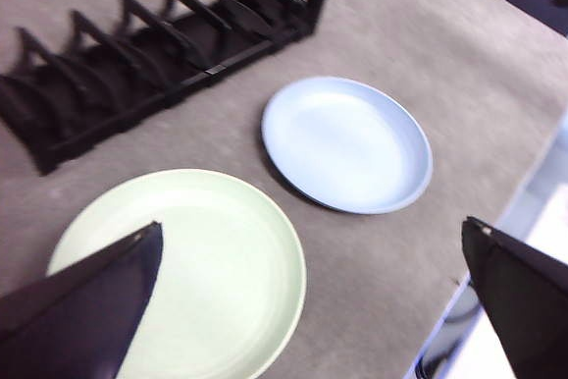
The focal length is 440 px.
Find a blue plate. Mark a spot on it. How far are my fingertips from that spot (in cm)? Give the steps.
Where the fingertips would meet: at (317, 251), depth ≈ 12.3 cm
Blue plate: at (345, 144), depth ≈ 53.2 cm
Forward = object depth − fingertip depth = 53.2 − 12.3 = 40.9 cm
Right of the fingertips ≈ 3.7 cm
Down from the fingertips ≈ -2.9 cm
Total distance = √(forward² + right² + down²) = √(40.9² + 3.7² + (-2.9)²) = 41.2 cm
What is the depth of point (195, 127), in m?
0.495
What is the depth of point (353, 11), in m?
0.728
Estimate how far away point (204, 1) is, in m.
0.645
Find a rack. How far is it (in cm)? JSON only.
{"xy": [154, 45], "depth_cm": 53.4}
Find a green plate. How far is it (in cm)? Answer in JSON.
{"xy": [189, 272], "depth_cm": 38.6}
